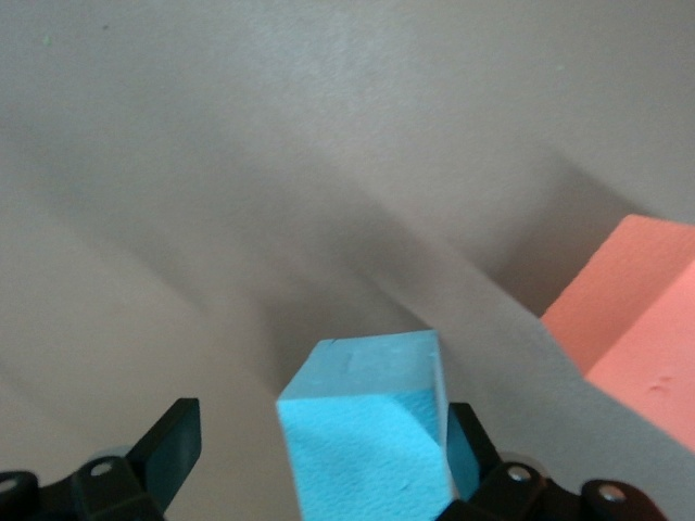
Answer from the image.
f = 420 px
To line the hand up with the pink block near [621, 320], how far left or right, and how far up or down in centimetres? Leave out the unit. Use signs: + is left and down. -10.0, -4.6
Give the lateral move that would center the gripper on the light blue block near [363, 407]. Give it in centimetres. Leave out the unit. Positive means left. -1.5
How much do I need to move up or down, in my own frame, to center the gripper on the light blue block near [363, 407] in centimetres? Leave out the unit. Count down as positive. -1.2
